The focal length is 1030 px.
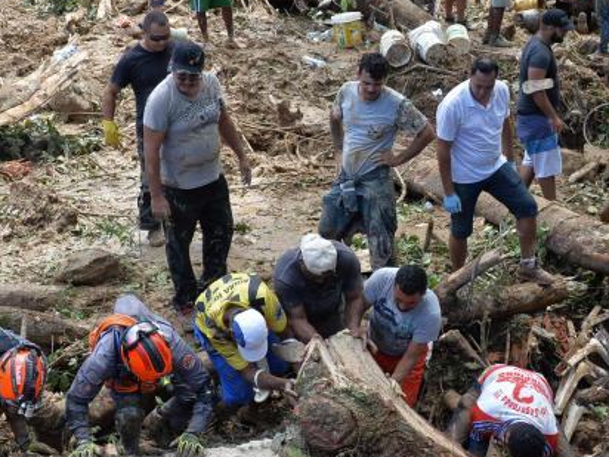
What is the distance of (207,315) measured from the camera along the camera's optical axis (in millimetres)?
5407

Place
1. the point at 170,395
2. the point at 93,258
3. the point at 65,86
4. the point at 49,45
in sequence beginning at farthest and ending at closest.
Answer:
1. the point at 49,45
2. the point at 65,86
3. the point at 93,258
4. the point at 170,395

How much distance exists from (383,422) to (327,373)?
0.37 meters

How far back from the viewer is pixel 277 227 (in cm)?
807

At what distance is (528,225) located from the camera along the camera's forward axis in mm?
6419

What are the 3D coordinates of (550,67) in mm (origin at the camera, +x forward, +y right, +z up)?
(7394, 1765, 1157)

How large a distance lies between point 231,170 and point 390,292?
3688 mm

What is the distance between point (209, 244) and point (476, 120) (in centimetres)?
186

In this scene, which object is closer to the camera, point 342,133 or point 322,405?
point 322,405

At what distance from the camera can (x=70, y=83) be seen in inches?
384

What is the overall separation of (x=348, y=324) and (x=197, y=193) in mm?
1302

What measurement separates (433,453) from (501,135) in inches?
105

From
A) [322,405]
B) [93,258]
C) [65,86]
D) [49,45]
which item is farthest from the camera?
[49,45]

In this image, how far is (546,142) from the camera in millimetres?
7556

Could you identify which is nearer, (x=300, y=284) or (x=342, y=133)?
(x=300, y=284)

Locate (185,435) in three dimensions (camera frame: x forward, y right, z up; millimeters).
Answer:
(5087, -586, -1016)

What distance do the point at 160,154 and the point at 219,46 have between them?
558 centimetres

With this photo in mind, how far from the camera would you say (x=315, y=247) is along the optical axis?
540cm

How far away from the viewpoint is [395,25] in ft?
39.7

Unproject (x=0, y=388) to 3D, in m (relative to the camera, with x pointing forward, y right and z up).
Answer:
(4.69, -1.38, -0.73)

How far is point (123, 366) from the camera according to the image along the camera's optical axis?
506 cm

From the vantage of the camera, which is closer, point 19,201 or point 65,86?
point 19,201

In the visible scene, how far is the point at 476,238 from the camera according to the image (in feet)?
24.9
